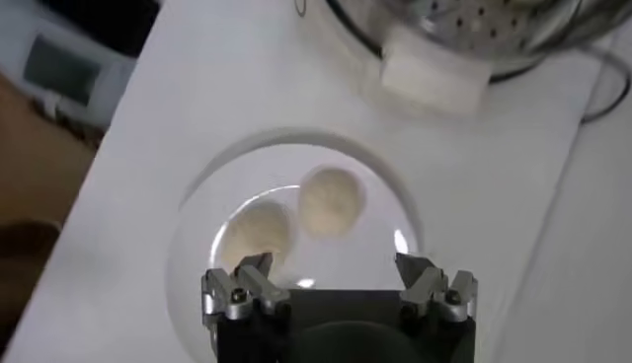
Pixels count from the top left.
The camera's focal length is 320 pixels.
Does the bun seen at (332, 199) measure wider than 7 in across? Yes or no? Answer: No
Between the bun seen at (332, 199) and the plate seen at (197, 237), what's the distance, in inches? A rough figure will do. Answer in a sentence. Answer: The vector from the bun seen at (332, 199) to the plate seen at (197, 237) has a length of 6 in.
